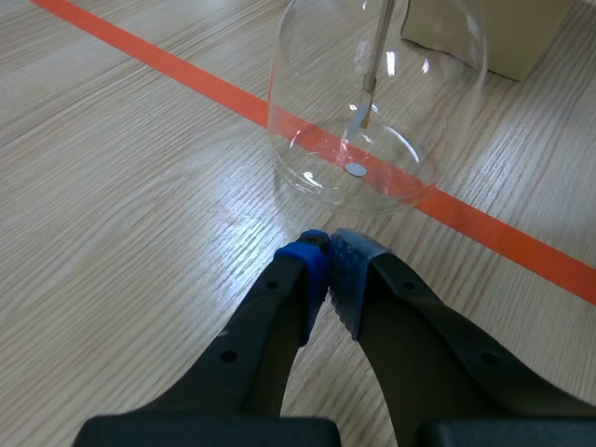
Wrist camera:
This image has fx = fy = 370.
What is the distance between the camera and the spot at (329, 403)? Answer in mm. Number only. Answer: 138
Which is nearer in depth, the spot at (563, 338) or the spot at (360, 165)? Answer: spot at (563, 338)
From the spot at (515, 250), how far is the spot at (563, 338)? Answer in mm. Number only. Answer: 44
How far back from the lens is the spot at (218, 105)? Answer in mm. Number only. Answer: 233
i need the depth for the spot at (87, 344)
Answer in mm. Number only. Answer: 147
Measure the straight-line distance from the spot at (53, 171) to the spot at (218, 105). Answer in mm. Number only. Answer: 102
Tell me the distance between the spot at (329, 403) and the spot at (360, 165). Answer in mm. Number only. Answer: 126
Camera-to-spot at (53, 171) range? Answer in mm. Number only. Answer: 198
